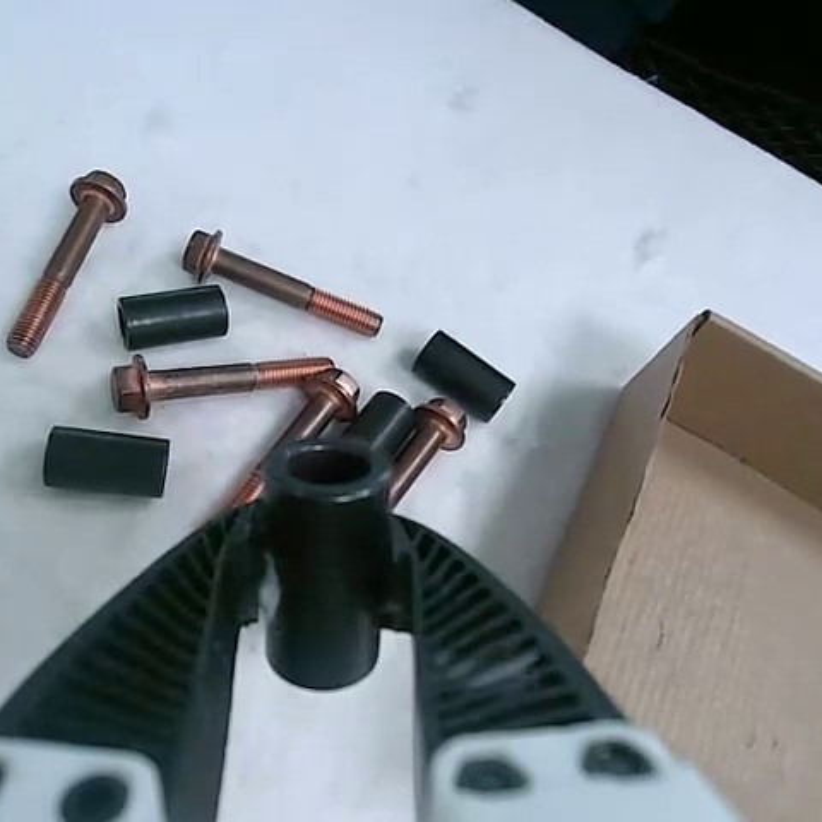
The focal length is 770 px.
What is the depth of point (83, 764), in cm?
7.5
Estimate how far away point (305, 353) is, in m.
0.279
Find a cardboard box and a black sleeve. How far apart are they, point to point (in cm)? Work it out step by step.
Cardboard box: pixel (754, 548), depth ≈ 28.2 cm
Black sleeve: pixel (327, 555), depth ≈ 11.9 cm
Difference across the image ≈ 15.1 cm
Depth difference = 28.2 - 11.9 = 16.3 cm
Total distance = √(difference across the image² + depth difference²) = √(15.1² + 16.3²) = 22.2 cm
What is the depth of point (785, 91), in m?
0.601
